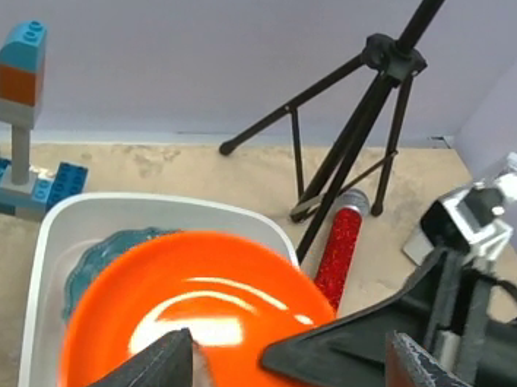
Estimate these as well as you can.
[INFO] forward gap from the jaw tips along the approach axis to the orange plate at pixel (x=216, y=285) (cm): 10.5
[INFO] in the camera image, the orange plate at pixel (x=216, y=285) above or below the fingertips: above
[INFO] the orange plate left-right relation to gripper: left
